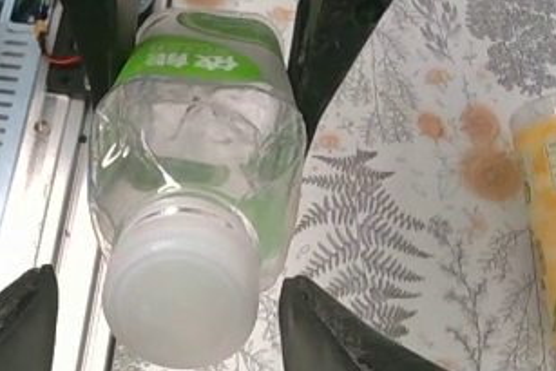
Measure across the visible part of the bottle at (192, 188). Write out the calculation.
Physical span ≈ 5.4 cm
Edges: (91, 188), (299, 188)
Span in pixels = 299 − 91 = 208 px
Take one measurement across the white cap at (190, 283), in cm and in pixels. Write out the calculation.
Physical span ≈ 3.1 cm
Edges: (105, 283), (258, 283)
Span in pixels = 258 − 105 = 153 px
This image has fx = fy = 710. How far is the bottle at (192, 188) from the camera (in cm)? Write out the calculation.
Distance from the camera = focal length × physical span / span in pixels = 710 × 5.4 / 208 = 18.4 cm
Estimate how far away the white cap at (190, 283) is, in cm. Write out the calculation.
Distance from the camera = focal length × physical span / span in pixels = 710 × 3.1 / 153 = 14.4 cm
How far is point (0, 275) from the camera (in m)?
0.488
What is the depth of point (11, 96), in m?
0.541
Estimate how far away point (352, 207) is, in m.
0.516
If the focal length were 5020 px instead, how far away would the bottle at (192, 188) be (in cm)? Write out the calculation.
Distance from the camera = focal length × physical span / span in pixels = 5020 × 5.4 / 208 = 130.3 cm
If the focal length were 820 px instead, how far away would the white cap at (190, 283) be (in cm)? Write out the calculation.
Distance from the camera = focal length × physical span / span in pixels = 820 × 3.1 / 153 = 16.6 cm
